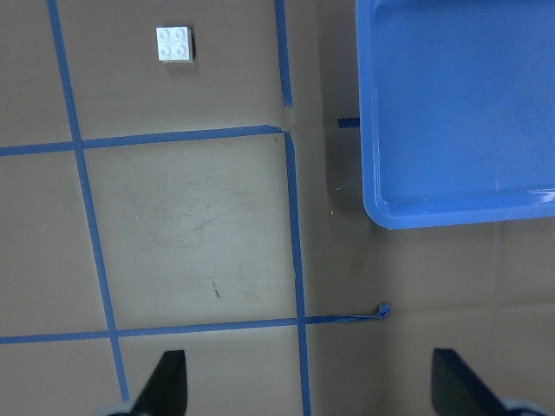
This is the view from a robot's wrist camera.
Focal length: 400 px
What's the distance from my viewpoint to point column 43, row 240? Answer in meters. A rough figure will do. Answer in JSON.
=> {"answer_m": 0.49}
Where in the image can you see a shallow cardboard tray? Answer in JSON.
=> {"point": null}
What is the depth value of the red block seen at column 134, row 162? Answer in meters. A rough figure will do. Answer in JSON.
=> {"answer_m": null}
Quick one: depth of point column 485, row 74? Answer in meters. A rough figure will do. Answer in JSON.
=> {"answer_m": 0.44}
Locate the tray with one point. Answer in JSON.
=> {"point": [460, 104]}
